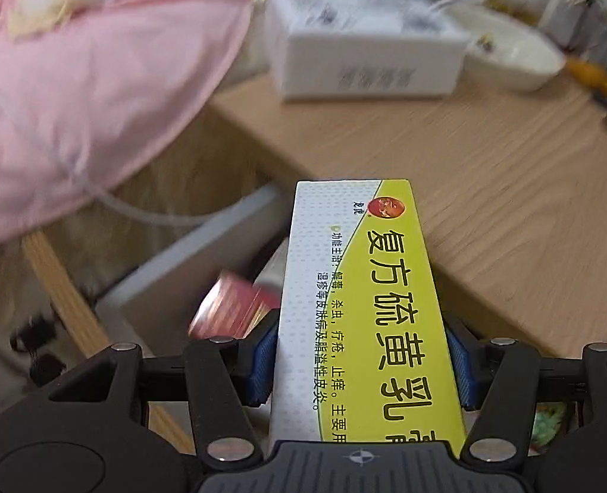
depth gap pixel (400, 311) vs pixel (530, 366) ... 4cm
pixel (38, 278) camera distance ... 23cm
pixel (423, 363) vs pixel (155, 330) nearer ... pixel (423, 363)
